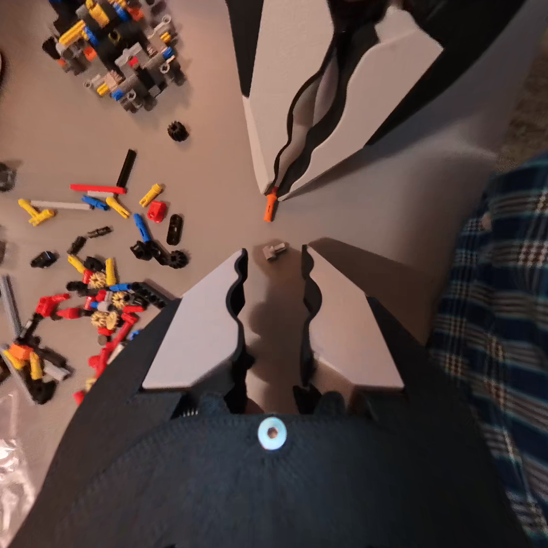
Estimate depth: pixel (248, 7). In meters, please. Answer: The camera is 0.074 m from pixel (248, 7).
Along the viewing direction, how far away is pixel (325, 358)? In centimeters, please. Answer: 6.9 cm from the camera.
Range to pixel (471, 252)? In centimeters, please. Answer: Estimated at 12.8 cm.
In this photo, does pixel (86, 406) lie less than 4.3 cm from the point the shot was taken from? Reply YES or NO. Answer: NO
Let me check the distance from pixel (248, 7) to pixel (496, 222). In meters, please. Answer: Approximately 0.120 m.
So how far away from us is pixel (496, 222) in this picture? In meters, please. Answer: It's roughly 0.094 m from the lens.
